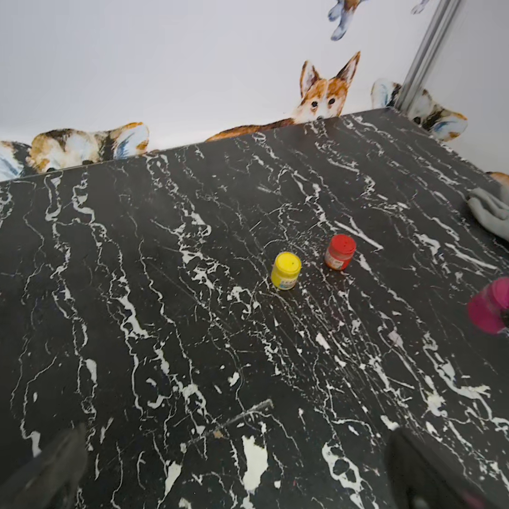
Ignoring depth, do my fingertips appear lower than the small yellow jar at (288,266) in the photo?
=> yes
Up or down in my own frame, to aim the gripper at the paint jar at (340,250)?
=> down
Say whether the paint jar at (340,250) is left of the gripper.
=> no
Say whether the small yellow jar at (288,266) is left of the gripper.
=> no
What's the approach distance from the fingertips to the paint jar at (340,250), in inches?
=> 12.1
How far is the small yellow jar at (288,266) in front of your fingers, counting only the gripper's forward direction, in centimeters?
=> 27.7
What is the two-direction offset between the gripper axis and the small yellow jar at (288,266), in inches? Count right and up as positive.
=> (2.4, -3.1)
